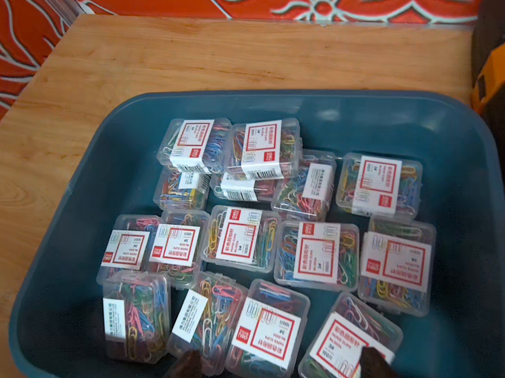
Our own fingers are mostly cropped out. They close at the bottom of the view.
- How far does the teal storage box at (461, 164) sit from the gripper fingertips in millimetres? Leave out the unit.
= 199
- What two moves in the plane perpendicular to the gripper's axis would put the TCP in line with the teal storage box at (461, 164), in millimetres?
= right by 139 / up by 26
